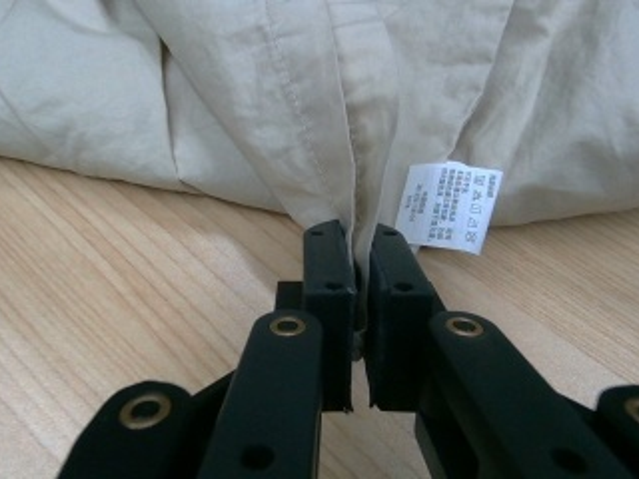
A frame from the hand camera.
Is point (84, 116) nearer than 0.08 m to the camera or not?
No.
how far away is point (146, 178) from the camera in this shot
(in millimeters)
138 mm.
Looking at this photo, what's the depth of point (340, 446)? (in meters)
0.115 m.
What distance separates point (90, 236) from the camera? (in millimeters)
142 mm.
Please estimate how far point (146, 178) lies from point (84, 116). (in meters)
0.028 m.
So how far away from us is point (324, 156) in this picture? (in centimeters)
11.0 cm.
